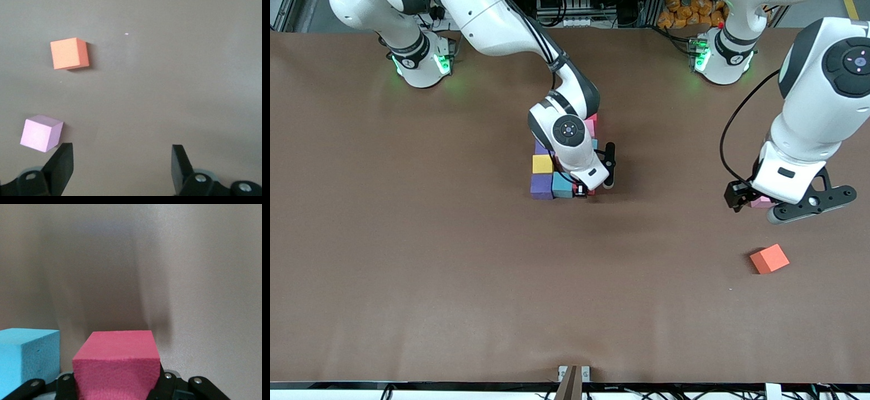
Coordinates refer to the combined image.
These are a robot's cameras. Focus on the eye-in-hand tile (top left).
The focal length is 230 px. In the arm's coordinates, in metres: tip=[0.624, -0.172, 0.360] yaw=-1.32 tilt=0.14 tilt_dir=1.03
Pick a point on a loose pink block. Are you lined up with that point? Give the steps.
Loose pink block: at (40, 133)
Going straight down, the gripper lands at: (147, 104)
Error right in the picture ≈ -0.235 m
Error up in the picture ≈ -0.058 m
Picture right, in the arm's axes = (cos(yaw), sin(yaw)) = (cos(-1.32), sin(-1.32)) = (0.248, -0.969)
Picture up, in the arm's axes = (-sin(yaw), cos(yaw)) = (0.969, 0.248)
Move = error right × picture right + error up × picture up = -0.235 × (0.248, -0.969) + (-0.058) × (0.969, 0.248) = (-0.114, 0.213) m
Goal = tip + move = (0.624, -0.172) + (-0.114, 0.213) = (0.510, 0.041) m
Distance to move = √((-0.114)² + 0.213²) = 0.242 m
Lined up (within 0.02 m)? 0.242 ≥ 0.02, so no
